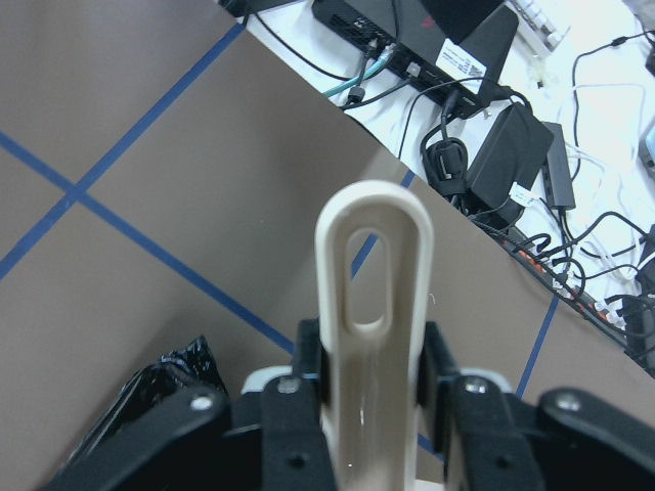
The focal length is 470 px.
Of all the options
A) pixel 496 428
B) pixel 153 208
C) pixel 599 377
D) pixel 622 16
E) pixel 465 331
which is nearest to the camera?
pixel 496 428

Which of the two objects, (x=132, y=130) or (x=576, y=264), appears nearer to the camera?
(x=132, y=130)

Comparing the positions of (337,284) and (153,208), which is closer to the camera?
(337,284)

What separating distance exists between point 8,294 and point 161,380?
0.453 ft

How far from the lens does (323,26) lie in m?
0.620

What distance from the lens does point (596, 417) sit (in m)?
0.099

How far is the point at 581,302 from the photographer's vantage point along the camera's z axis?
596 millimetres

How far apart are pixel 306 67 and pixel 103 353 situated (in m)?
0.408

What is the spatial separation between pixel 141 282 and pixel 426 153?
40.0 centimetres

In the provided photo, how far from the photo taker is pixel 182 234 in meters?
0.426

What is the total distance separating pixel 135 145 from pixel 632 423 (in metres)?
0.430

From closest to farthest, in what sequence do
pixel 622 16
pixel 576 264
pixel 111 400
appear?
1. pixel 111 400
2. pixel 576 264
3. pixel 622 16

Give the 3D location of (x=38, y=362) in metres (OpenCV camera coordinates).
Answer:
(-0.222, 0.089, 0.356)

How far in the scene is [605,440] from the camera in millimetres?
93

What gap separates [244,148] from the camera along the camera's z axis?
0.474 m

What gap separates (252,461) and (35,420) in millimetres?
321

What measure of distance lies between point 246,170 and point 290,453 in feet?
1.331

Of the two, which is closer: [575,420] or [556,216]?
[575,420]

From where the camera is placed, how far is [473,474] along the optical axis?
8.0cm

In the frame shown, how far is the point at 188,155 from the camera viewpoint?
0.448 meters

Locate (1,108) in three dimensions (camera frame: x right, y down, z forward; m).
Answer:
(-0.276, -0.113, 0.392)

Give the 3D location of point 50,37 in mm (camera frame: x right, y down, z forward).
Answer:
(-254, -187, 424)

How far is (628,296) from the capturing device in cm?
71.7
